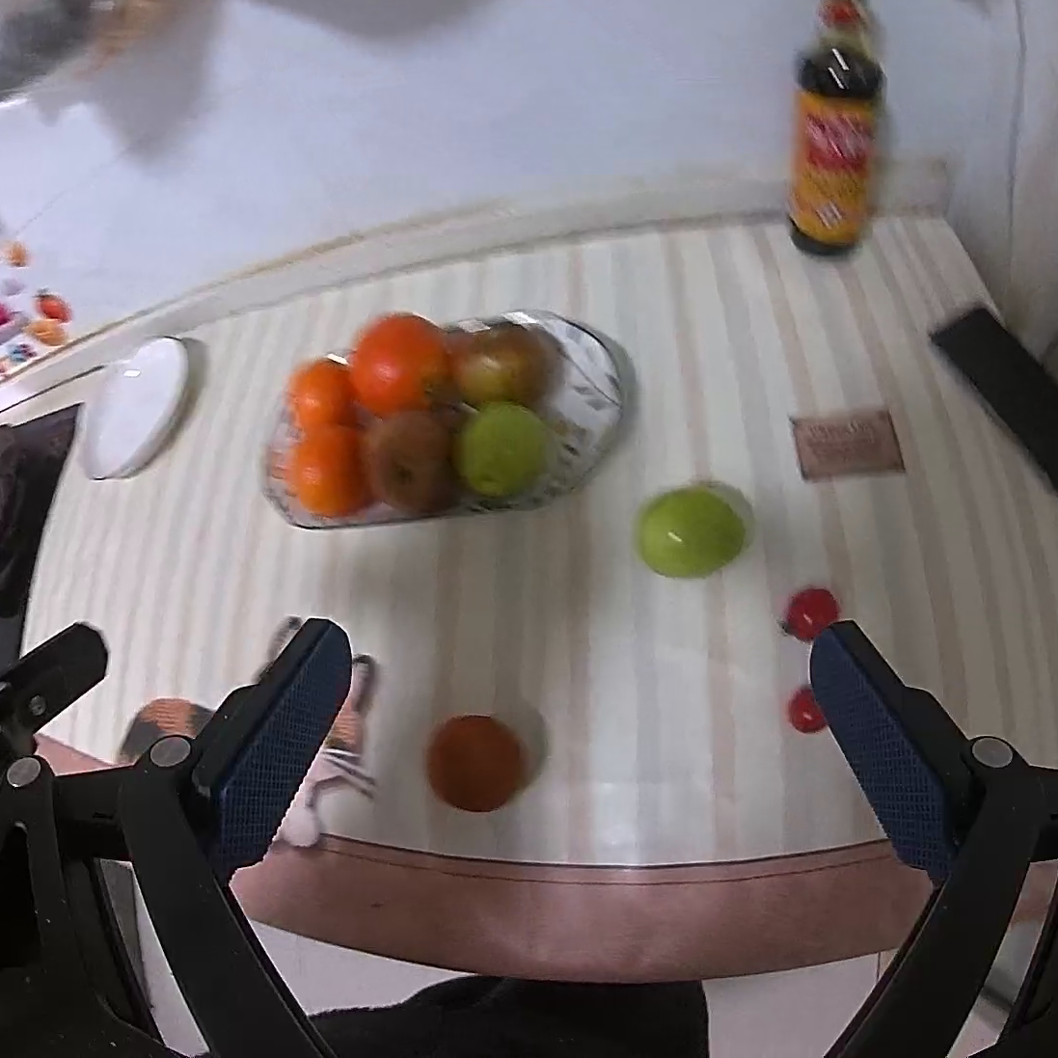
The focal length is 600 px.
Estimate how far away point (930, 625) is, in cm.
30.6
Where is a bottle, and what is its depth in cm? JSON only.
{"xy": [836, 71], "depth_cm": 30.4}
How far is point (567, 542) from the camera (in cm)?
37.5
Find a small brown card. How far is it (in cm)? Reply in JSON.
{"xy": [853, 442], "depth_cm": 37.0}
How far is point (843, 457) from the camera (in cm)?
36.7
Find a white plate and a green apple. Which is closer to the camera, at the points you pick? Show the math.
White plate: pixel (129, 420), depth ≈ 51.4 cm
Green apple: pixel (691, 533), depth ≈ 31.7 cm
Compare the depths: 31.7 < 51.4
Closer to the camera: green apple
